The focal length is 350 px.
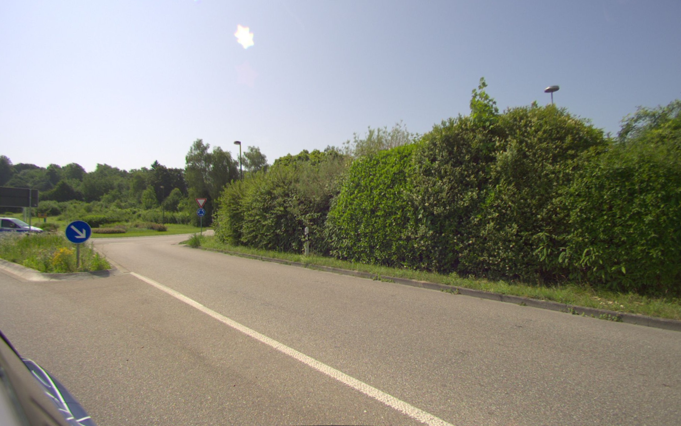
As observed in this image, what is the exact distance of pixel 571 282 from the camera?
21.8ft

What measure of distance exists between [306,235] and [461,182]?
584 cm

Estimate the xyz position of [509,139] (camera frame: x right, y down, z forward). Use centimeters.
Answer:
(364, -146, 738)

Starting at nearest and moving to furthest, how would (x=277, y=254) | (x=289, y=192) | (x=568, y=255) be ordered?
(x=568, y=255), (x=289, y=192), (x=277, y=254)

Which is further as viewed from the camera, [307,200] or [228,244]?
[228,244]

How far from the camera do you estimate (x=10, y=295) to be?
23.6ft

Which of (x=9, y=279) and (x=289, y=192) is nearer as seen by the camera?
(x=9, y=279)

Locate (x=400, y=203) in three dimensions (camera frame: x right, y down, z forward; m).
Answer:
(1.70, -0.21, 9.21)

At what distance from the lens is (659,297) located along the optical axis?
5674mm

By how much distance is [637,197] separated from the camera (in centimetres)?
569

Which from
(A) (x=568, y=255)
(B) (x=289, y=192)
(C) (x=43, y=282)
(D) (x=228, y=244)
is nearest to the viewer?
(A) (x=568, y=255)

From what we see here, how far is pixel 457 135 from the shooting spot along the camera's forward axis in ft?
26.4

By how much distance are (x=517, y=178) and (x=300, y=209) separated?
314 inches

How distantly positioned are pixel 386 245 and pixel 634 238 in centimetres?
512

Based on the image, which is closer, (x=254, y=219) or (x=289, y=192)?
(x=289, y=192)

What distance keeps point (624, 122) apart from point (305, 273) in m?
8.26

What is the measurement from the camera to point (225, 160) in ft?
251

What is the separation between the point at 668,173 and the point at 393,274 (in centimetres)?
580

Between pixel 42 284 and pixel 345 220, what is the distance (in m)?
7.73

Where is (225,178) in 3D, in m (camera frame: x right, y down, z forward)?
(-23.86, -7.06, 77.18)

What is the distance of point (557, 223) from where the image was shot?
6.70m

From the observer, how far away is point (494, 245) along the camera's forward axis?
7358 millimetres

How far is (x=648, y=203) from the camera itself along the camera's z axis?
218 inches
